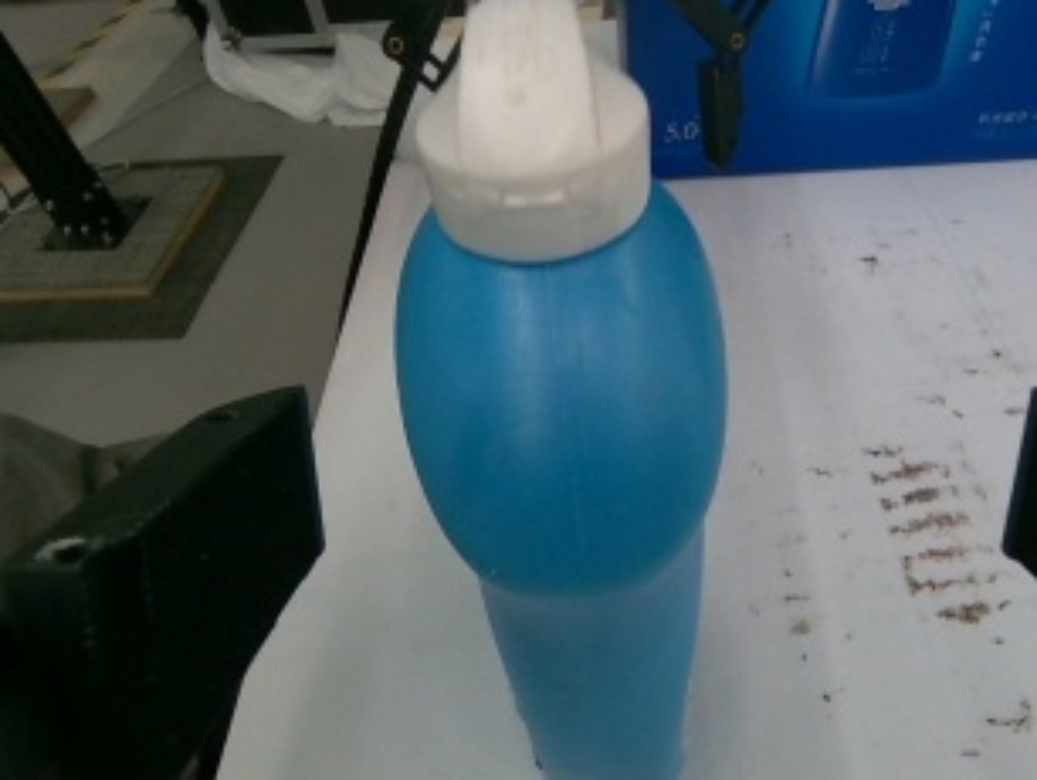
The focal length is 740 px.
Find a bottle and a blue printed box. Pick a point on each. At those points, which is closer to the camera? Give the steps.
Bottle: at (571, 391), depth ≈ 9.8 cm
Blue printed box: at (889, 52), depth ≈ 36.2 cm
Comparison: 9.8 < 36.2
Answer: bottle
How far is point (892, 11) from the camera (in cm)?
34.8
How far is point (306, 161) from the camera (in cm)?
172.2
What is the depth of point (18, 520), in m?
0.394
